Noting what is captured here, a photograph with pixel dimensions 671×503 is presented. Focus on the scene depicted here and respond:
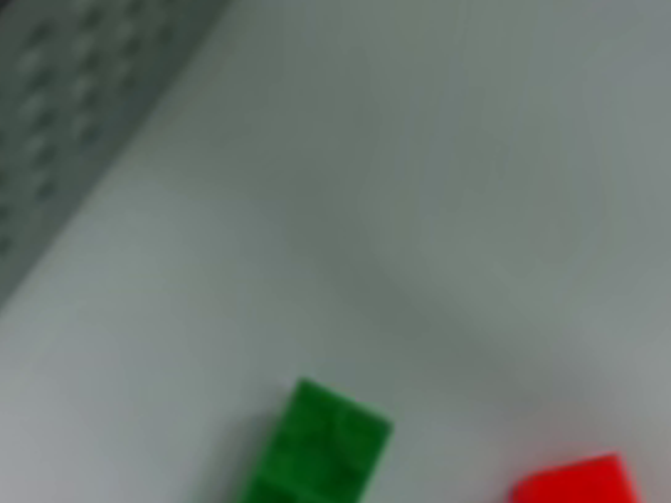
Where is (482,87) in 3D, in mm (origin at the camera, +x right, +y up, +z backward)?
(25, 28, -258)

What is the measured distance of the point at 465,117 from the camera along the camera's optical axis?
255mm

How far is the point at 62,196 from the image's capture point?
209 millimetres

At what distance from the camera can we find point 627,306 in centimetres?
24.7

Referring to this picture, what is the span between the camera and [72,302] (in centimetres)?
23.1

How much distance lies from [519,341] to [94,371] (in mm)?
67

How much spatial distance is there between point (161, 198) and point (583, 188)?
2.77 inches

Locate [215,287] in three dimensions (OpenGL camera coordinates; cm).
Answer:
(-1.9, -0.6, -23.6)

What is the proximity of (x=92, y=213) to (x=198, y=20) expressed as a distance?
35 mm

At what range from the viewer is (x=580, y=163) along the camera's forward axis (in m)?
0.26

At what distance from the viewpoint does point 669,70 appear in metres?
0.27

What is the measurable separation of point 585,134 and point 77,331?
3.64 inches

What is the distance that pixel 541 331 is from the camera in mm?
243

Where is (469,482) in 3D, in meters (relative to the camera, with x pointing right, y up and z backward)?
(0.020, -0.035, -0.232)

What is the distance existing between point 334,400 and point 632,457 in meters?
0.05

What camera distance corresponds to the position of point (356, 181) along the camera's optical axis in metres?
0.25

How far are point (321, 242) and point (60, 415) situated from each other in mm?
50

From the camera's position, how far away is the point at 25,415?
0.22m
